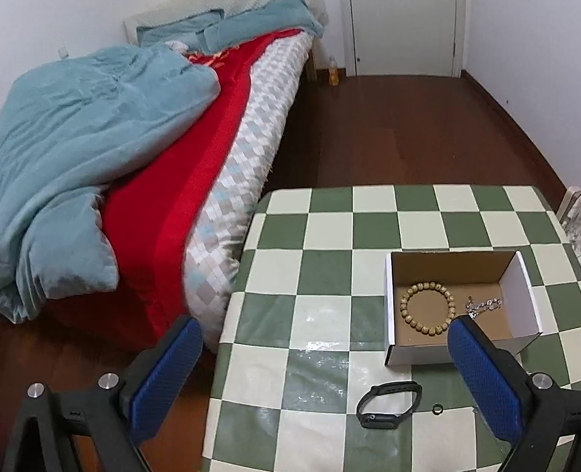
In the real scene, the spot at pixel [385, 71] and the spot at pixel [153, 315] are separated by 2309 mm, point to point.
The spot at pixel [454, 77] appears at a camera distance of 1926 mm.
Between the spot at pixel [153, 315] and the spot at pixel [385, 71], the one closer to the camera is the spot at pixel [153, 315].
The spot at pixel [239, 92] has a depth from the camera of 862 mm.
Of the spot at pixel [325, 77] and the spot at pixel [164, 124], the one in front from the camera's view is the spot at pixel [164, 124].
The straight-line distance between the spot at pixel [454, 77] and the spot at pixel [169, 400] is 2644 mm.
